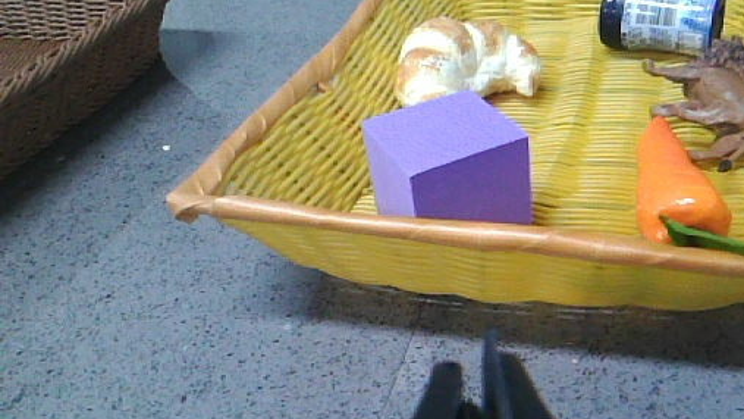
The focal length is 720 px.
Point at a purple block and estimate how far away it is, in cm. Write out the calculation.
Location: (448, 156)
Endpoints: (369, 157), (529, 157)
Apparent size = 529 − 369 = 160 px
Actual size ≈ 7.6 cm
Depth = focal length × actual size ÷ apparent size = 720 × 7.6 ÷ 160 = 34.2 cm
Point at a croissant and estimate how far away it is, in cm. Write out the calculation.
Location: (448, 56)
Endpoints: (400, 62), (536, 52)
Apparent size = √((536 − 400)² + (62 − 52)²) = 136 px
Actual size ≈ 9.2 cm
Depth = focal length × actual size ÷ apparent size = 720 × 9.2 ÷ 136 = 48.7 cm
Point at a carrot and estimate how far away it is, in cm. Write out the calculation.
Location: (677, 190)
Endpoints: (637, 214), (699, 169)
Apparent size = √((699 − 637)² + (214 − 169)²) = 77 px
Actual size ≈ 3.7 cm
Depth = focal length × actual size ÷ apparent size = 720 × 3.7 ÷ 77 = 34.6 cm
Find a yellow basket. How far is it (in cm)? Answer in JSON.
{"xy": [285, 181], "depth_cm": 36.5}
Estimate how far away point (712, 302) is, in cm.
29.4
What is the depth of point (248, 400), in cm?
31.2
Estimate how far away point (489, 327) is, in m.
0.336
